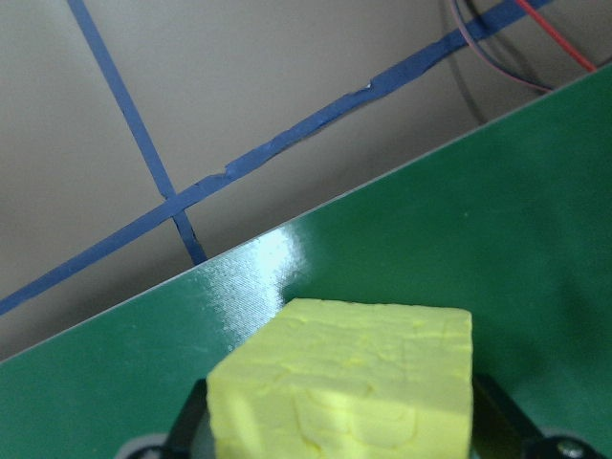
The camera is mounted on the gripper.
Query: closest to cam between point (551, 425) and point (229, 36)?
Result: Point (551, 425)
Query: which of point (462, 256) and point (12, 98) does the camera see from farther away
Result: Point (12, 98)
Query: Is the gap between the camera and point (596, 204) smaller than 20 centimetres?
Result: Yes
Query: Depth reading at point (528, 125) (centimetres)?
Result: 12.8 centimetres
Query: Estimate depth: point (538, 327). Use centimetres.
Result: 13.6 centimetres
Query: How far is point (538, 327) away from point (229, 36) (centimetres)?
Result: 19.4 centimetres
